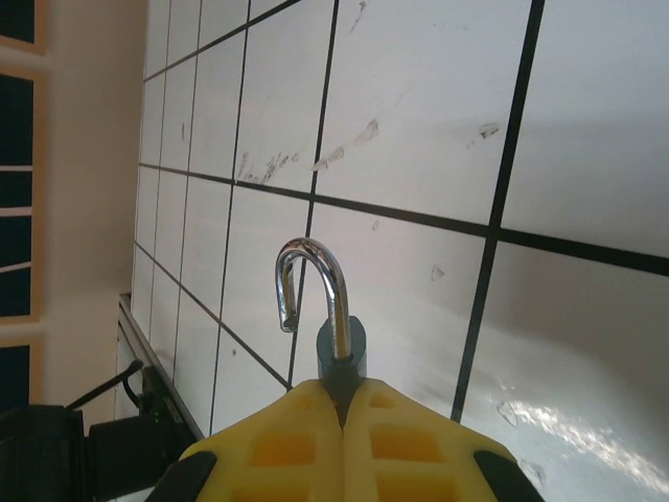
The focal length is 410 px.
Of the two, the spot at 294,366 and the white tiled counter at 585,157, which one is farther back?
[A] the spot at 294,366
[B] the white tiled counter at 585,157
=> A
From the camera, how far is the bright steel shackle at 337,298?
[A] 0.18 m
[B] 0.04 m
[C] 0.08 m
=> C
I want to know how far the padlock at 343,354 is from the camera.
[A] 0.39 m
[B] 0.24 m
[C] 0.14 m
[D] 0.09 m
=> D
The spot at 132,215 farther than the spot at 543,338 by?
[A] 0.79 m
[B] 0.48 m
[C] 1.30 m
=> B
please estimate depth for the spot at 228,391
[A] 0.62 m
[B] 0.28 m
=> B
